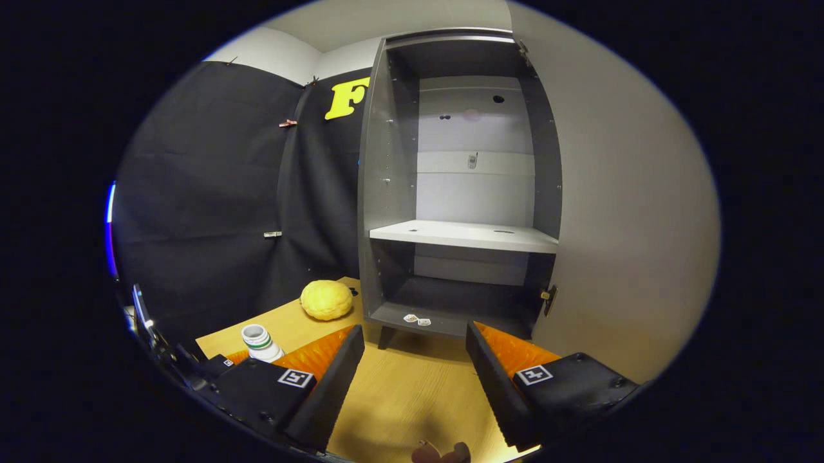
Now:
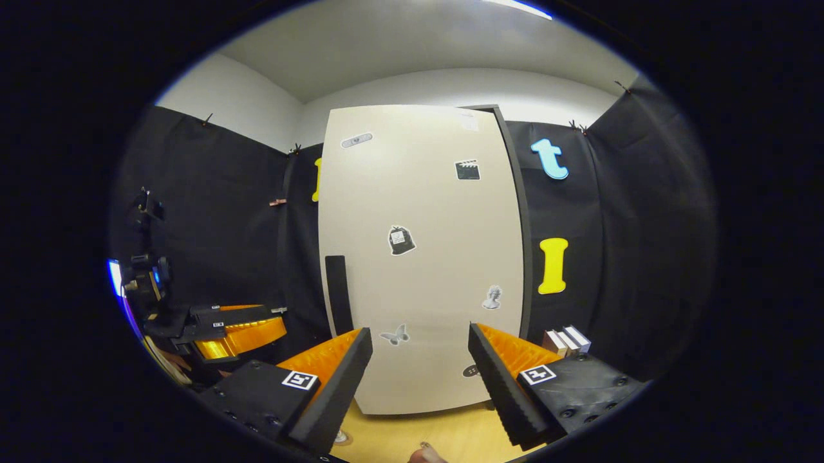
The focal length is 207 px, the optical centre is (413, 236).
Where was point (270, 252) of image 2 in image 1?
[273, 171]
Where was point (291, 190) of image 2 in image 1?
[303, 113]
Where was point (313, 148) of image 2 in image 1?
[330, 79]
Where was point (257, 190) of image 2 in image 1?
[269, 111]
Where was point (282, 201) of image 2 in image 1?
[292, 123]
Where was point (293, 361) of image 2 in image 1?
on the gripper
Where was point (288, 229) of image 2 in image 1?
[296, 149]
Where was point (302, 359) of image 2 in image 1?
on the gripper
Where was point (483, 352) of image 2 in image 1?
on the gripper
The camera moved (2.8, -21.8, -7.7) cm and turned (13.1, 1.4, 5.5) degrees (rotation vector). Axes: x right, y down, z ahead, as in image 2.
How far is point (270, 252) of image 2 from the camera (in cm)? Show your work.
In image 1: (273, 171)
Lens distortion: too large to triangulate
Estimated depth ≈ 98.6 cm
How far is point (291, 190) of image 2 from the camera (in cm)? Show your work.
In image 1: (303, 113)
Lens distortion: too large to triangulate
Estimated depth ≈ 111.8 cm
